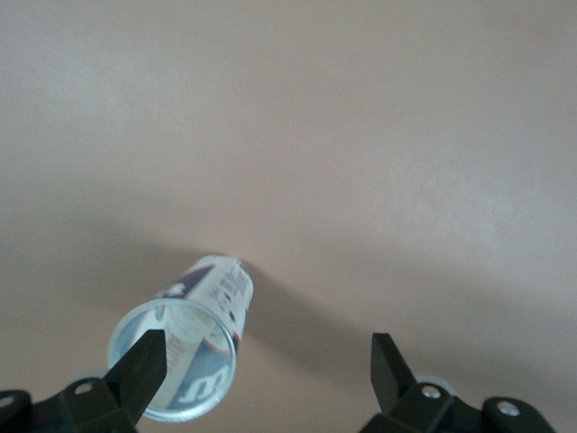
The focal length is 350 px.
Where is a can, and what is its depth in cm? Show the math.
Pixel: (191, 304)
Opposite edges: (159, 293), (229, 387)
Apparent size = √((229 - 159)² + (387 - 293)²) = 117 px
True size ≈ 8.1 cm
Distance from the camera = focal length · true size / apparent size = 350 · 8.1 / 117 = 24.2 cm
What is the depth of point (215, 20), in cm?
39.2
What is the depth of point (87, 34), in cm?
39.2
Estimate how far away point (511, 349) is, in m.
0.421
